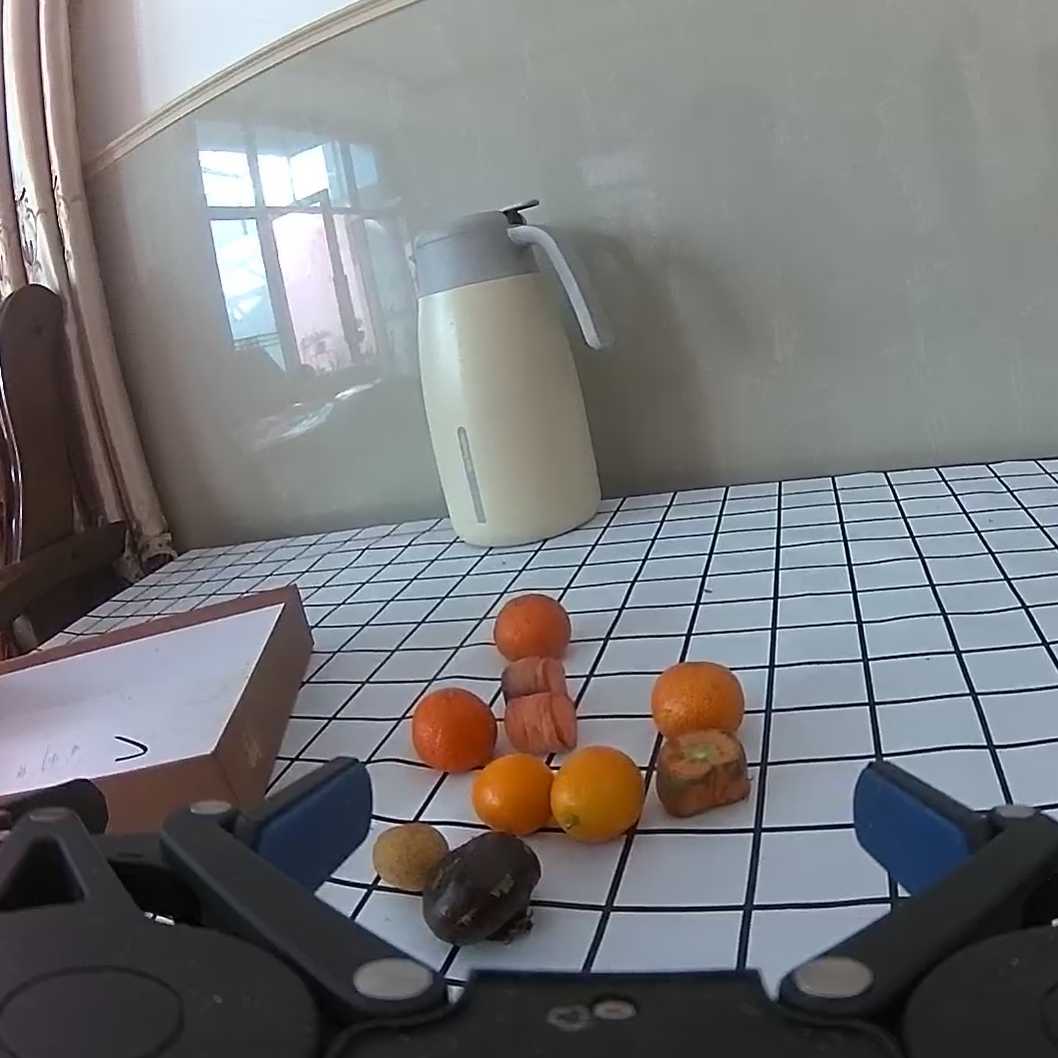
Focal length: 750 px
Question: If we moved the shallow brown cardboard box at pixel 235,770 instead of the camera, which way sideways would it need to go to be horizontally centred in the photo?
Answer: Right

Question: Is the cream thermal jug too wide to fit in the gripper, which opens to 300 millimetres? (Y/N)
Answer: N

Question: If the shallow brown cardboard box at pixel 235,770 stays put, which way does the cream thermal jug go to reach it, right or left?
Answer: Left

Question: The shallow brown cardboard box at pixel 235,770 is the goal; which way does the cream thermal jug move relative to the camera: farther or closer?
Answer: Closer

Question: Toward the cream thermal jug in the image: is the shallow brown cardboard box at pixel 235,770 moved up or down?
Answer: Up

